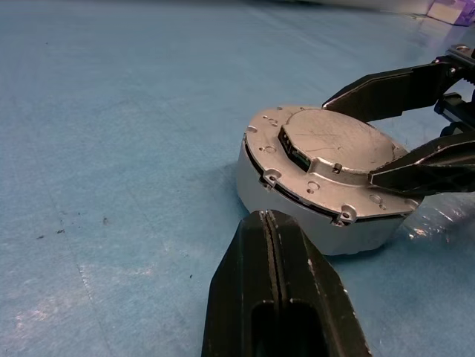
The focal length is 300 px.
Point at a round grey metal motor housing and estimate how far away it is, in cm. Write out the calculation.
Location: (307, 158)
Opposite edges: (246, 131), (401, 221)
Apparent size = sqrt((401 - 246)^2 + (221 - 131)^2) = 179 px
Real size ≈ 8.1 cm
Depth = focal length * real size / apparent size = 300 * 8.1 / 179 = 13.6 cm
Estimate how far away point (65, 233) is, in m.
0.126
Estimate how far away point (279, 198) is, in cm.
12.7
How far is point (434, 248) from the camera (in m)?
0.165
